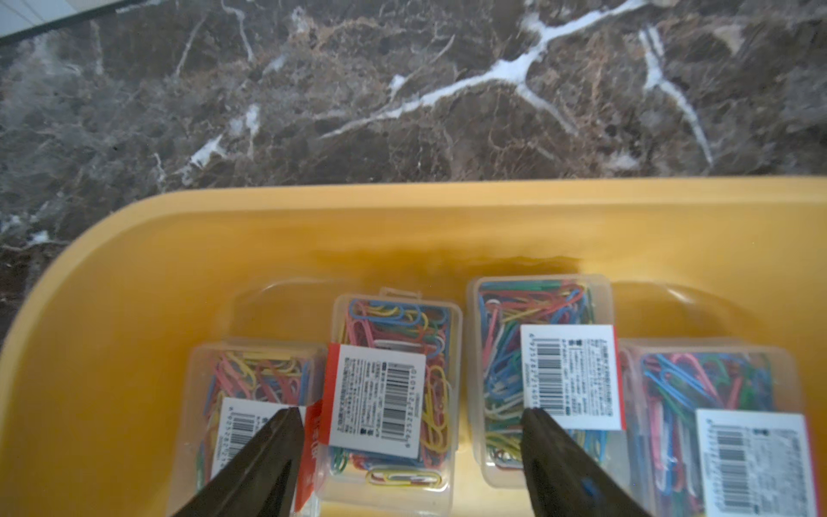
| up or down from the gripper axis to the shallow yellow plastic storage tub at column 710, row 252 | up |
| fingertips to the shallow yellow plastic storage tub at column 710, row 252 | 11.3 cm |
